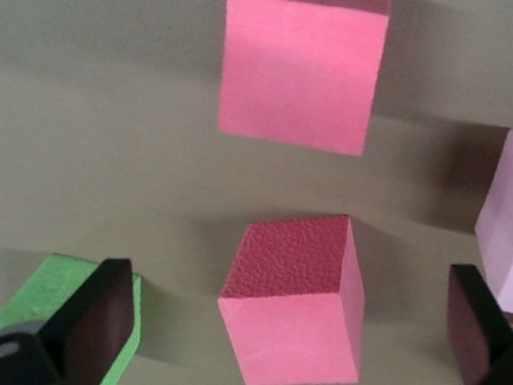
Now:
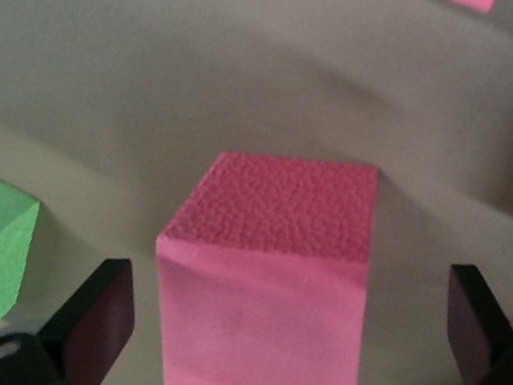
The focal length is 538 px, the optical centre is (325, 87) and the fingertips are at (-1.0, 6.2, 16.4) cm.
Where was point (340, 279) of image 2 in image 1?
[326, 303]
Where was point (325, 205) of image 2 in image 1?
[314, 254]
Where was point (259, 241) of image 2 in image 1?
[276, 289]
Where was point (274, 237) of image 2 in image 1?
[284, 284]
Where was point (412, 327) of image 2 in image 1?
[401, 308]
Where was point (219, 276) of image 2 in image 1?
[257, 314]
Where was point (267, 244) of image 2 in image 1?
[281, 290]
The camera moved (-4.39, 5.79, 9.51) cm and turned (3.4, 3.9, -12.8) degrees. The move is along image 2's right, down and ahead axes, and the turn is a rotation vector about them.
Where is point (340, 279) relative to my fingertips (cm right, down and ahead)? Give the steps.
Match in image 1: (326, 303)
Lens distortion: small
Corrected for the turn = (326, 303) rotated by (-3.4, -3.9, 12.8) degrees = (236, 333)
Parallax in x = 236 - 340 = -104 px
Pixels from centre = 236 - 325 = -89 px
Depth = (focal length × move right - pixels from centre × move ahead) / parallax = (538 × (-4.39) - (-89) × 9.51) / (-104) = (-2361.82 - (-846.39)) / (-104) = -1515.43 / (-104) = 14.6 cm
Right of the camera = (x - centre x) × depth / focal length = (340 - 325) × 14.6 / 538 = 0.4 cm
Down from the camera = (y - centre y) × depth / focal length = (279 - 87) × 14.6 / 538 = 5.2 cm
From the fingertips = (right, down, depth) - fingertips = (0.4, 5.2, 14.6) - (-1.0, 6.2, 16.4) = (1.4, -1.0, -1.8) cm
Between the fingers? maybe
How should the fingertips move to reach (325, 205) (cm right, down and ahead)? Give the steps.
Match in image 1: (314, 254)
Lens distortion: small
Corrected for the turn = (314, 254) rotated by (-3.4, -3.9, 12.8) degrees = (236, 280)
Parallax in x = 236 - 325 = -89 px
Pixels from centre = 236 - 325 = -89 px
Depth = (focal length × move right - pixels from centre × move ahead) / parallax = (538 × (-4.39) - (-89) × 9.51) / (-89) = (-2361.82 - (-846.39)) / (-89) = -1515.43 / (-89) = 17.0 cm
Right of the camera = (x - centre x) × depth / focal length = (325 - 325) × 17.0 / 538 = 0.0 cm
Down from the camera = (y - centre y) × depth / focal length = (205 - 87) × 17.0 / 538 = 3.7 cm
From the fingertips = (right, down, depth) - fingertips = (0.0, 3.7, 17.0) - (-1.0, 6.2, 16.4) = (1.0, -2.5, 0.6) cm
Between the fingers? no
